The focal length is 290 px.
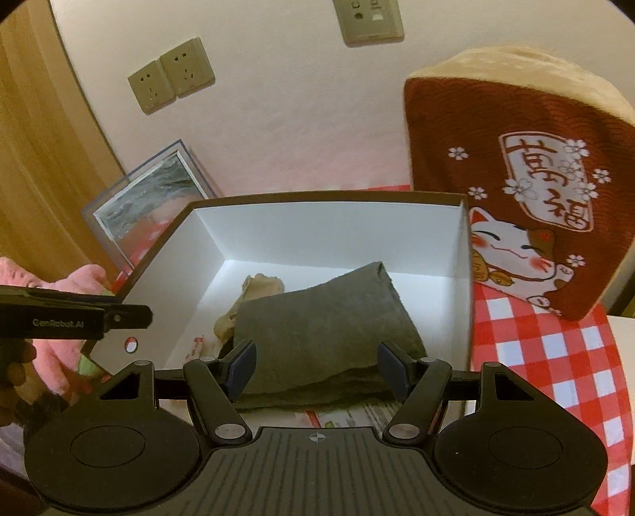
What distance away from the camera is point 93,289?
35.5cm

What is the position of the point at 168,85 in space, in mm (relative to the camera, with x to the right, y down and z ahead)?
(-256, -328, 390)

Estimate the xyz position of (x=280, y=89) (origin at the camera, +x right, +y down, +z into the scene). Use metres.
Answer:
(-0.054, -0.286, 0.392)

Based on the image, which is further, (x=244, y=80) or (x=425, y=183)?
(x=244, y=80)

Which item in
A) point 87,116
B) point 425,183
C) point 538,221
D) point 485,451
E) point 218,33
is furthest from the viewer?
point 87,116

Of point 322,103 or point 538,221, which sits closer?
point 538,221

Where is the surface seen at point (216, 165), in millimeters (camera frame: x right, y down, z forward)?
(-187, -207, 512)

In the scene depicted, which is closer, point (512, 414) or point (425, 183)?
point (512, 414)

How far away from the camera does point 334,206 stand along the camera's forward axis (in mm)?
302

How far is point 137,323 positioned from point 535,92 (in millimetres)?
341

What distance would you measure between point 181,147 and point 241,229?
23.1 centimetres

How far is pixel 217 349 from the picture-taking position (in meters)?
0.339

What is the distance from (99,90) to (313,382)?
0.653 m

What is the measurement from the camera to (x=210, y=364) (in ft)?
0.309

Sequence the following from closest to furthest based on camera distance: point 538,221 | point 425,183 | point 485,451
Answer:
point 485,451 < point 538,221 < point 425,183

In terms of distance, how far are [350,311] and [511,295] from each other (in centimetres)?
19.0

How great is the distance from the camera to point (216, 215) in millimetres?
375

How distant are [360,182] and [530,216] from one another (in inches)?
12.83

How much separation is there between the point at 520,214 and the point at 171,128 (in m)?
0.560

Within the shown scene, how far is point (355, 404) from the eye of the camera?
0.837 ft

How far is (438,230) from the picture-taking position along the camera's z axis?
0.908ft

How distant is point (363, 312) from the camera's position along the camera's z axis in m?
0.266

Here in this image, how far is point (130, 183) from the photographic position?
42.1 cm
